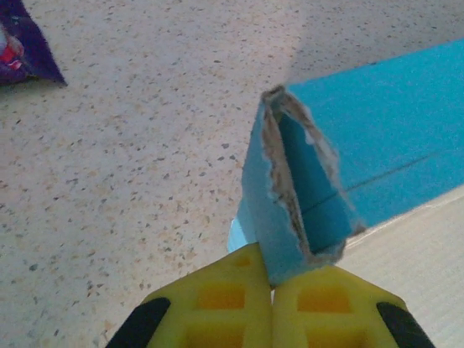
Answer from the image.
Question: How far in the gripper's pointing direction does the thin blue paper box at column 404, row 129 lie beyond the fingertips? Use mm.
Answer: ~7 mm

Question: Gripper needs to face the thin blue paper box. What's the shift across and up/down? Use mm.
Answer: 32 mm to the right; 40 mm up

